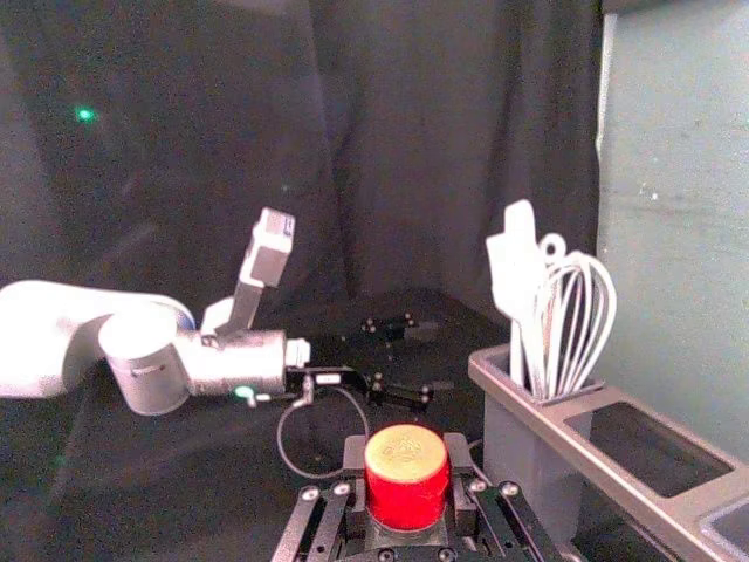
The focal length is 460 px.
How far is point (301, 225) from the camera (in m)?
0.807
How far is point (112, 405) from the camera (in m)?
0.583
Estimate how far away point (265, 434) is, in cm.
50.5
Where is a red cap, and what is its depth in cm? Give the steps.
Location: (406, 473)
Endpoints: (407, 424), (407, 530)
Span in pixels = 530 - 424 = 106 px
Real span ≈ 3.0 cm
Depth = focal length · real span / span in pixels = 460 · 3.0 / 106 = 13.0 cm
